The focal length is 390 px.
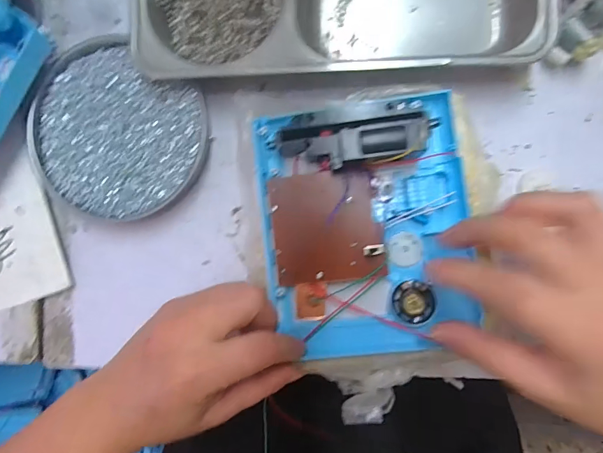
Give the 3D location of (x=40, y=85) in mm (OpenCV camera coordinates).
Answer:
(-199, -107, 299)

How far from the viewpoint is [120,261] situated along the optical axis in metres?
0.323

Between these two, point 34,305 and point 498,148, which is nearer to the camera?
point 498,148

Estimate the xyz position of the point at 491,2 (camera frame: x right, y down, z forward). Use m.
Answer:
(0.136, -0.161, 0.281)

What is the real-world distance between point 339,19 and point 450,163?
140mm

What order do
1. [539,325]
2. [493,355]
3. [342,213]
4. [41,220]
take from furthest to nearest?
[41,220]
[342,213]
[493,355]
[539,325]

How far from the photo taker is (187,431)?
226 millimetres

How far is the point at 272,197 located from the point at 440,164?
0.112 metres

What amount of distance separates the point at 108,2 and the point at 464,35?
281 millimetres

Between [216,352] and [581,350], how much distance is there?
0.175m

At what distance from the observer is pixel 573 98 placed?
0.282 metres

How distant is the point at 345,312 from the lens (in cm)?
26.8

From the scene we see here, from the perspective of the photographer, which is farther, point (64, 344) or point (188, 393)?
point (64, 344)

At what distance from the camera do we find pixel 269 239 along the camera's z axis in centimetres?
26.5

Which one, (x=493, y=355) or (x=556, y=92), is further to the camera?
(x=556, y=92)

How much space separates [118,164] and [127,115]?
0.039 m

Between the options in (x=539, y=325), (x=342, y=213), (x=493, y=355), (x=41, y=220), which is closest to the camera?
(x=539, y=325)

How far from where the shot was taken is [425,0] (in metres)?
0.294

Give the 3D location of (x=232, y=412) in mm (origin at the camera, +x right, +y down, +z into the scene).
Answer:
(-42, 114, 239)

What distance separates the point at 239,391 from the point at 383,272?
11.7 cm

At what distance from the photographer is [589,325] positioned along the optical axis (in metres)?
0.168

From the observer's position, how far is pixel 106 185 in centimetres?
30.1

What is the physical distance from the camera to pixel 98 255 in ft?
1.056
